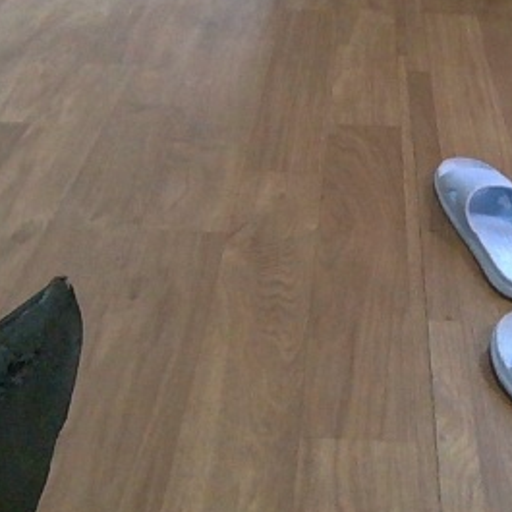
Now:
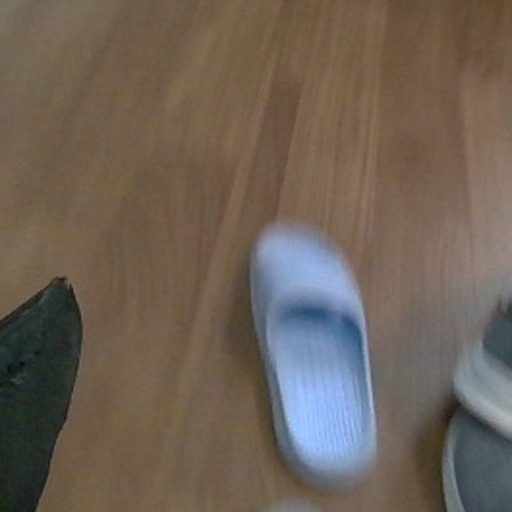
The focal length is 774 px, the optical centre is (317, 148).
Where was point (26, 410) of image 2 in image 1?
on the gripper
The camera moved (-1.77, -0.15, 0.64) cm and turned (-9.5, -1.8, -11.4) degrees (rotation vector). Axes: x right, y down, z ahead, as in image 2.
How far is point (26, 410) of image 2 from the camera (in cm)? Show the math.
Match in image 1: it moves with the camera, so can't triangulate
Depth ≈ 8.6 cm
